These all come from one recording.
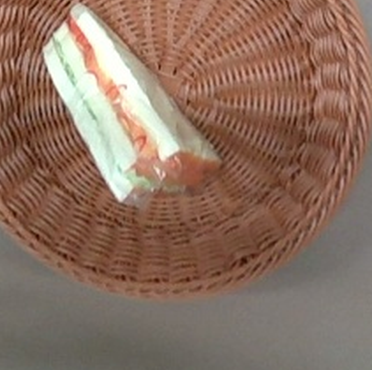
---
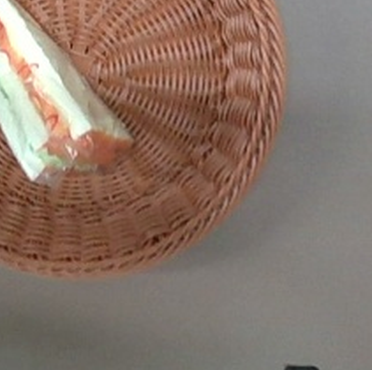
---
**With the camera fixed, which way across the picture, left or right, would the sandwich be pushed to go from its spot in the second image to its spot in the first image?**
right

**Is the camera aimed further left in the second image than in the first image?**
no

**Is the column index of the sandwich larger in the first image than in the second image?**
yes

